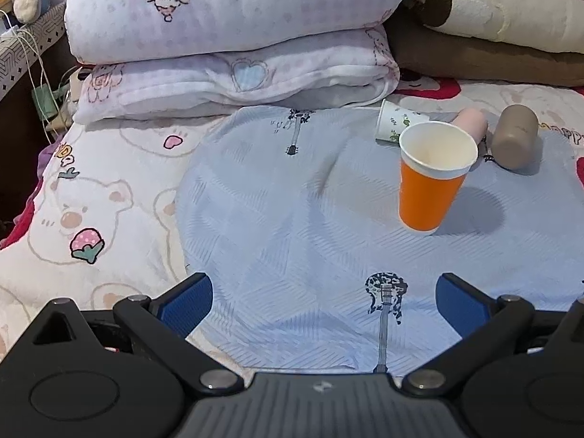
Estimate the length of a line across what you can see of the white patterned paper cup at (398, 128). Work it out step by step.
Physical size ≈ 5.8 cm
Edges: (394, 143), (406, 109)
Size in the image = √((406 − 394)² + (143 − 109)²) = 36 px
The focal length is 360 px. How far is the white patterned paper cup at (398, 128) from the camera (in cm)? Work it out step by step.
Depth = focal length × physical size ÷ size in the image = 360 × 5.8 ÷ 36 = 58.0 cm
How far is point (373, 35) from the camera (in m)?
0.62
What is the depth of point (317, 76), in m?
0.60
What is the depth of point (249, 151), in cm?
57.0
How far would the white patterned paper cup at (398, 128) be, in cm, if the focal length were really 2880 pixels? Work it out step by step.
Depth = focal length × physical size ÷ size in the image = 2880 × 5.8 ÷ 36 = 464.0 cm
